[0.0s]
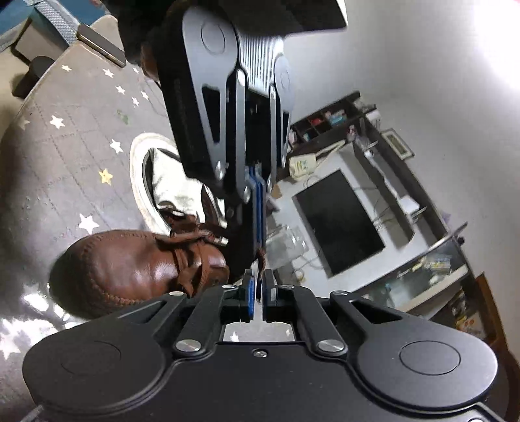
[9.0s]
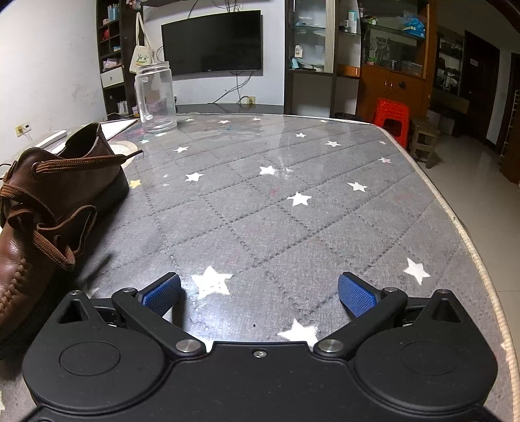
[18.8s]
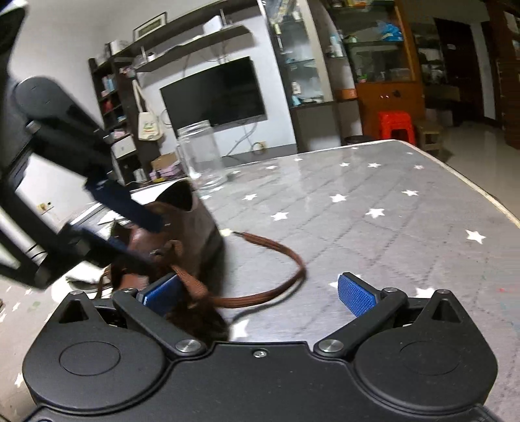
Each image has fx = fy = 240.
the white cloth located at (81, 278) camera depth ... 11.4 inches
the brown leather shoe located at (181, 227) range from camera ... 7.9 inches
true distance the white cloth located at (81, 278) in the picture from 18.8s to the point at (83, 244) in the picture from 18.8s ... 11.0 inches
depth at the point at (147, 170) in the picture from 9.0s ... 10.7 inches
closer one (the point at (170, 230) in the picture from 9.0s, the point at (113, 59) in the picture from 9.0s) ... the point at (170, 230) in the picture from 9.0s
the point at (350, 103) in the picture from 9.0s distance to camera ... 79.8 inches
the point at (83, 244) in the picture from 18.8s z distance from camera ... 4.0 inches
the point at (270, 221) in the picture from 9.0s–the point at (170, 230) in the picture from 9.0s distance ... 3.2 inches
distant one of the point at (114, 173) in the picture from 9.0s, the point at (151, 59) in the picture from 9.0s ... the point at (151, 59) in the picture from 9.0s
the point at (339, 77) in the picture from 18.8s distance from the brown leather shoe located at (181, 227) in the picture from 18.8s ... 90.4 inches
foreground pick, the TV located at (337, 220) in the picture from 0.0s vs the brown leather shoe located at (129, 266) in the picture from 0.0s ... the brown leather shoe
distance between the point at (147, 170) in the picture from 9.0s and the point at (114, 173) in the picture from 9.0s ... 3.2 inches
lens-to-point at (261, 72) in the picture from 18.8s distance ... 83.3 inches
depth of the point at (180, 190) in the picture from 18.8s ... 11.0 inches
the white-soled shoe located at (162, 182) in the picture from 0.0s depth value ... 15.5 inches
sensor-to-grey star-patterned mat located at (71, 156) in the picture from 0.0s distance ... 8.9 inches
